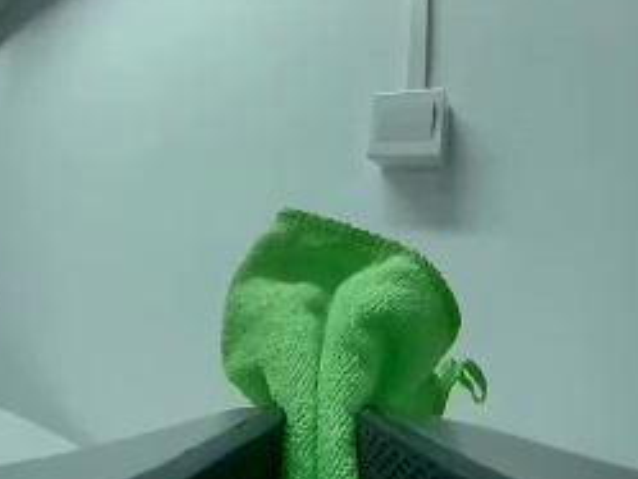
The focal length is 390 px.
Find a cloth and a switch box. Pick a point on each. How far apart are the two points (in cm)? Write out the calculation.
Cloth: pixel (321, 470), depth ≈ 9.8 cm
Switch box: pixel (406, 124), depth ≈ 43.6 cm
Difference in the image plane ≈ 20.6 cm
Depth difference = 43.6 − 9.8 = 33.8 cm
Straight-line distance = √(difference in the image plane² + depth difference²) = √(20.6² + 33.8²) = 39.6 cm
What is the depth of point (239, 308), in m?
0.127
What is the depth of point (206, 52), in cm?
70.4
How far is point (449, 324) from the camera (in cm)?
12.1
